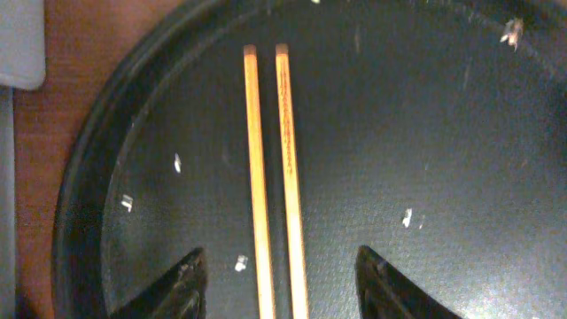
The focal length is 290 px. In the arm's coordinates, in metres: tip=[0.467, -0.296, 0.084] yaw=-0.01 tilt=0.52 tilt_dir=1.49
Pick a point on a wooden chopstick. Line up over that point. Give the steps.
Wooden chopstick: at (251, 61)
Where the gripper would land: (277, 222)
Error right in the image ≈ -0.018 m
Error up in the image ≈ 0.100 m
Image right, in the arm's axes = (cos(yaw), sin(yaw)) = (cos(-0.01), sin(-0.01)) = (1.000, -0.010)
Image up, in the arm's axes = (-sin(yaw), cos(yaw)) = (0.010, 1.000)
Move = error right × image right + error up × image up = -0.018 × (1.000, -0.010) + 0.100 × (0.010, 1.000) = (-0.017, 0.100) m
Target = tip + move = (0.467, -0.296) + (-0.017, 0.100) = (0.450, -0.196) m
Length of the move = √((-0.017)² + 0.100²) = 0.101 m
Lined up before the move (within 0.02 m)? 0.101 ≥ 0.02, so no
